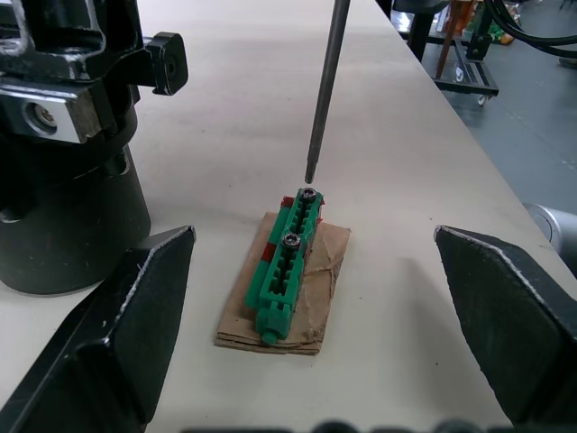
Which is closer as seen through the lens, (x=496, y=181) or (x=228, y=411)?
(x=228, y=411)

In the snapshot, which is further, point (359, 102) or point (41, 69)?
point (359, 102)

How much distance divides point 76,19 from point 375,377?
3.93 inches

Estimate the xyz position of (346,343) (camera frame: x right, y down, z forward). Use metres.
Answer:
(0.015, 0.034, 0.094)

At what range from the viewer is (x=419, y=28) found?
77.1 cm

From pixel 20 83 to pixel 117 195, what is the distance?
0.040m

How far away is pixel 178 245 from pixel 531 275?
0.258 feet

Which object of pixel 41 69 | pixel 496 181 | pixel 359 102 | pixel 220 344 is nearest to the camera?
pixel 41 69

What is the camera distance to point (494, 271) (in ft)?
0.235

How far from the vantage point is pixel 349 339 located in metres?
0.095

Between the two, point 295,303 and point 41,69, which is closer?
point 41,69

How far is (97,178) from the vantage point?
0.299 ft

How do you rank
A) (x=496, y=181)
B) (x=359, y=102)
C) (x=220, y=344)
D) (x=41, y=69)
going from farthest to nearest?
(x=359, y=102), (x=496, y=181), (x=220, y=344), (x=41, y=69)

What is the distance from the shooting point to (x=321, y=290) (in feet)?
0.340

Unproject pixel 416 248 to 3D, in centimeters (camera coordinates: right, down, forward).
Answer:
(4.3, 1.2, 12.0)

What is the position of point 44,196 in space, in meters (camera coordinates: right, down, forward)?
(-0.057, -0.004, 0.082)

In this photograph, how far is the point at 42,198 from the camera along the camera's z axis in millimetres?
83

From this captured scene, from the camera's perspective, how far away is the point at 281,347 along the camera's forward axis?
0.092 meters

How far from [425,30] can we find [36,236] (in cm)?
87.7

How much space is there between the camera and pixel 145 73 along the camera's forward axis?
8.3 cm

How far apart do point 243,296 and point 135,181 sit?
0.163 ft

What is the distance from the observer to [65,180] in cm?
8.1

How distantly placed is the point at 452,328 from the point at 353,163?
0.082m
